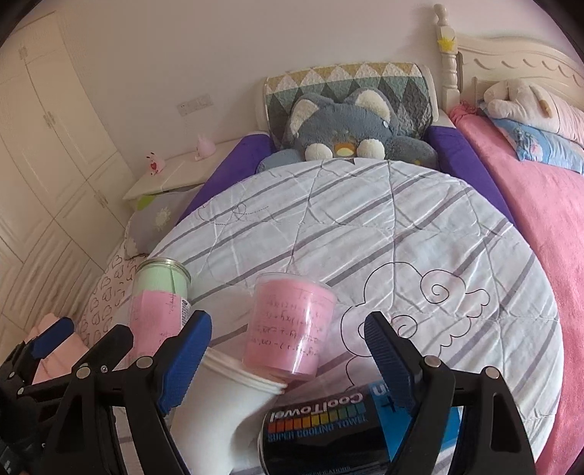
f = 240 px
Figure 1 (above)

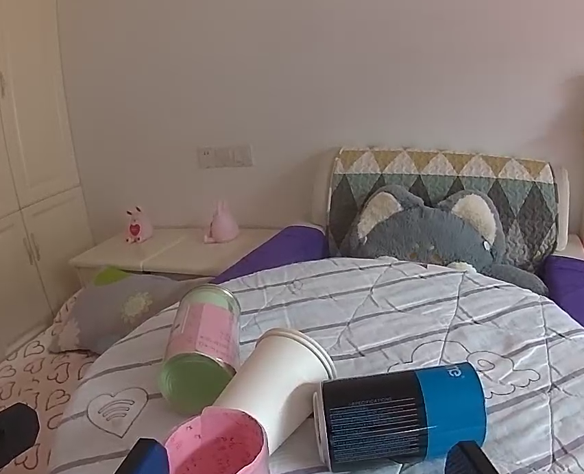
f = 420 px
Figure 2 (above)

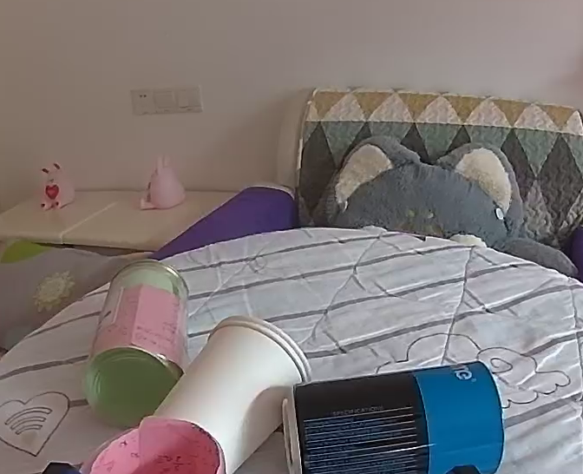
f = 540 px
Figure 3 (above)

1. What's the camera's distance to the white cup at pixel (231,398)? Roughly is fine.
11 inches
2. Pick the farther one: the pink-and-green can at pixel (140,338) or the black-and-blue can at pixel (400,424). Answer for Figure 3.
The pink-and-green can
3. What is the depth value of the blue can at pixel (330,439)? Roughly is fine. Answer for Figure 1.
3 inches
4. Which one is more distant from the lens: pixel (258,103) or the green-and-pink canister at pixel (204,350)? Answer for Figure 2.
Pixel (258,103)
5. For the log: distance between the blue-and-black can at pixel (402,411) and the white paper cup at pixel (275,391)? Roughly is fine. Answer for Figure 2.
3 inches
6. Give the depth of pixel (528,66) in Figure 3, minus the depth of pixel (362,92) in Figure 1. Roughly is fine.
19 inches
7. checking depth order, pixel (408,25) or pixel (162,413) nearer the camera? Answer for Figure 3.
Pixel (162,413)
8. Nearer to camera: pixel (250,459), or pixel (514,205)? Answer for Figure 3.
Pixel (250,459)
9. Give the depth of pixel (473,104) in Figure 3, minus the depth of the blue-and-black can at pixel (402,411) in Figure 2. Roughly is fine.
37 inches
